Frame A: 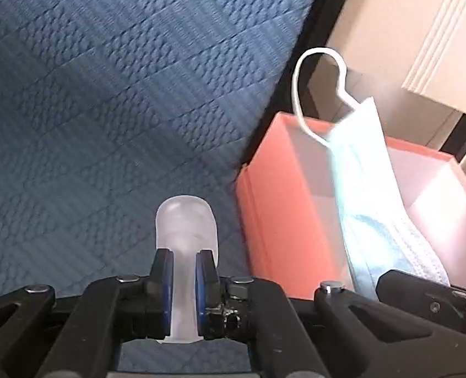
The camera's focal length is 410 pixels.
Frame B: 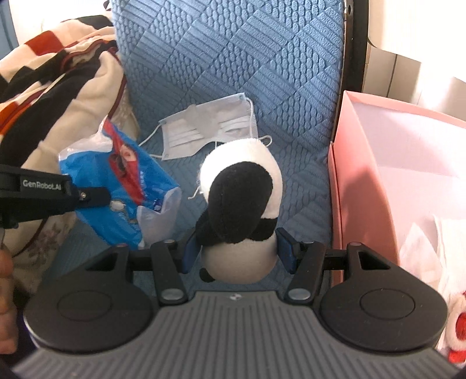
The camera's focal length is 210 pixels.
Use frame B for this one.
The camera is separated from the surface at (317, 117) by 11.4 inches.
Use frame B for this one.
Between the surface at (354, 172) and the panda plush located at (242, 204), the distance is 6.0 inches.
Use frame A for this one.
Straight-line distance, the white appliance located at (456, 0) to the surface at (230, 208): 14.8 inches.
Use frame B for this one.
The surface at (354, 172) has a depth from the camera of 7.5 inches.
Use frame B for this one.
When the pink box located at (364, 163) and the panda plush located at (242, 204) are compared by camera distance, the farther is the pink box.
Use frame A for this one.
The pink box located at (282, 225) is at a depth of 15.8 inches.
